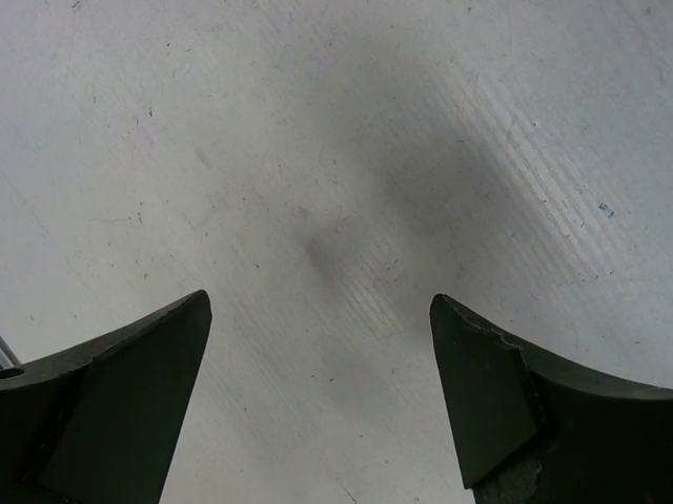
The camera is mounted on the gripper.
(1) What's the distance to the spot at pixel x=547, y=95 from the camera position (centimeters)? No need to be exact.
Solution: About 16 centimeters.
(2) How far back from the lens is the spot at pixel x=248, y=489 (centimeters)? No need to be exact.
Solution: About 25 centimeters.
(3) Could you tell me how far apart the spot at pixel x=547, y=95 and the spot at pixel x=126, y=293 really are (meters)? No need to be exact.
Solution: About 0.24 meters.
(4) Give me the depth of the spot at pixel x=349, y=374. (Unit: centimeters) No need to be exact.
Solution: About 21 centimeters.
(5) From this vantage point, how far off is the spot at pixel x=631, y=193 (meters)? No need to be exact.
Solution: About 0.16 meters.
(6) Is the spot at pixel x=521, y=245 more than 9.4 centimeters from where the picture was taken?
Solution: Yes.
